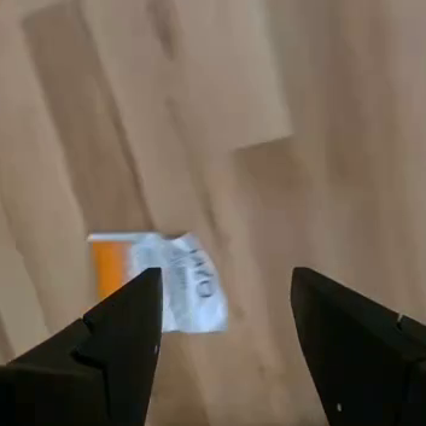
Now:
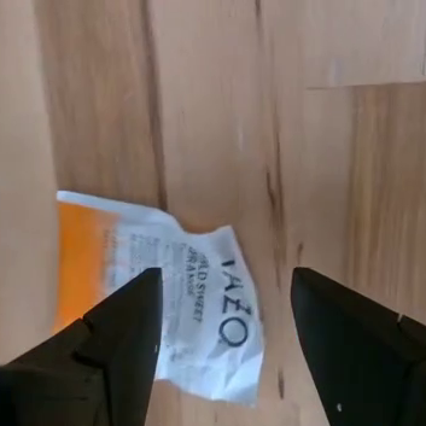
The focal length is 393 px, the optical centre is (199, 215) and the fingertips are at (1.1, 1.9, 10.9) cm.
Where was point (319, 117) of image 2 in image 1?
[221, 166]
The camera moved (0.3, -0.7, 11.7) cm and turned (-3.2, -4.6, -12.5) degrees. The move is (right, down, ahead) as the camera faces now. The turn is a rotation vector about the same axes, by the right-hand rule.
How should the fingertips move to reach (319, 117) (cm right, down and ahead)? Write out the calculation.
Same point in image 1: (221, 166)
Lens distortion: small
With the camera's turn undone = (221, 166) rotated by (3.2, 4.6, 12.5) degrees = (266, 153)
Disparity in x = 266 − 319 = -53 px
Pixels from centre = 266 − 199 = 67 px
Depth = (focal length × move right − pixels from centre × move ahead) / disparity = (393 × 0.3 − 67 × 11.7) / (-53) = (117.9 − 783.9) / (-53) = -666 / (-53) = 12.6 cm
Right of the camera = (x − centre x) × depth / focal length = (319 − 199) × 12.6 / 393 = 3.8 cm
Down from the camera = (y − centre y) × depth / focal length = (117 − 215) × 12.6 / 393 = -3.1 cm
From the fingertips = (right, down, depth) − fingertips = (3.8, -3.1, 12.6) − (1.1, 1.9, 10.9) = (2.7, -5.0, 1.7) cm
Would closing now pinch that exact spot? no
